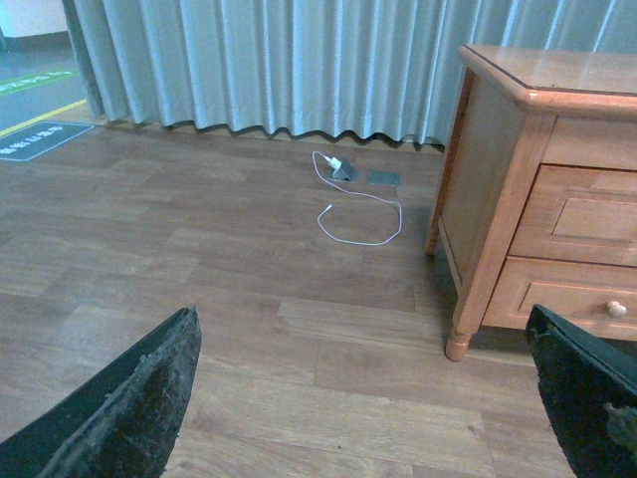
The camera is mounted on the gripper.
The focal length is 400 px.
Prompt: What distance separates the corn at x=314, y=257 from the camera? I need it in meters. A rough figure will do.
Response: No corn visible

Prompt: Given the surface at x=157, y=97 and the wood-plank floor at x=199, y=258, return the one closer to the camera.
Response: The wood-plank floor at x=199, y=258

